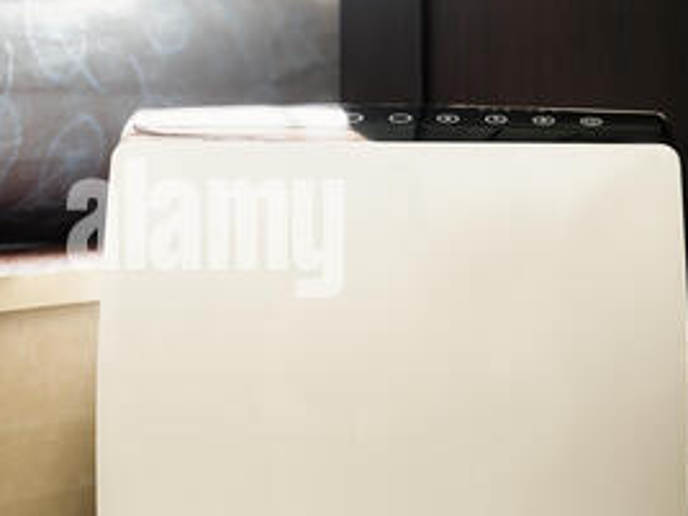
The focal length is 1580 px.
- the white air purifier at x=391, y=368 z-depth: 98.1 centimeters
